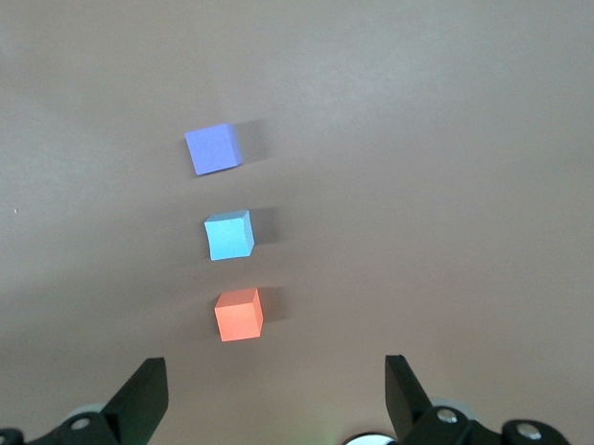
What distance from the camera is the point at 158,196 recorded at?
592 millimetres

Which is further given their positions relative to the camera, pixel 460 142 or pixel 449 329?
pixel 449 329

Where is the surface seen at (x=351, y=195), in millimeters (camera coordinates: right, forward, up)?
(87, 588, 43)

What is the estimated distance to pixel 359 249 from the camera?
610 millimetres

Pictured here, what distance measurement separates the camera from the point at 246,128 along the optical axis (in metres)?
0.565

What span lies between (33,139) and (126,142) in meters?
0.143

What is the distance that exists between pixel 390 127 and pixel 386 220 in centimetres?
14.5

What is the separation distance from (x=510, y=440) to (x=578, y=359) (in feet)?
2.463

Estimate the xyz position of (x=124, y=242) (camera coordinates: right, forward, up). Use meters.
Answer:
(-0.284, 0.610, -0.032)

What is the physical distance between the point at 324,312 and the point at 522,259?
1.126ft

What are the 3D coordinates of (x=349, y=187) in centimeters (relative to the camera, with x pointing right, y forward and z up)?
(8.3, 58.5, 5.5)

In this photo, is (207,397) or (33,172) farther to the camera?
(207,397)

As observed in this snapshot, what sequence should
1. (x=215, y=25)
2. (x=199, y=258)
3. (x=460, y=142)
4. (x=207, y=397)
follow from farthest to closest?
(x=207, y=397), (x=199, y=258), (x=460, y=142), (x=215, y=25)

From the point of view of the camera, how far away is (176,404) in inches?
27.04

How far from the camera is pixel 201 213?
59.8 centimetres

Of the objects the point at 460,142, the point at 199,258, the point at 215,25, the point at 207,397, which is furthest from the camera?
the point at 207,397

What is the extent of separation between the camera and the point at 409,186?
584mm

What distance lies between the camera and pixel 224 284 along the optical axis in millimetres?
628

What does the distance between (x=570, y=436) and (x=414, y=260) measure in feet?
1.604

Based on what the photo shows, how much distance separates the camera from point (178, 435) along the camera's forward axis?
0.704 meters

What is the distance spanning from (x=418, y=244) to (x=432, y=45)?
0.300 metres

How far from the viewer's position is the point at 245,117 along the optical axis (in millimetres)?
561

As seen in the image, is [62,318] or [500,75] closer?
[500,75]
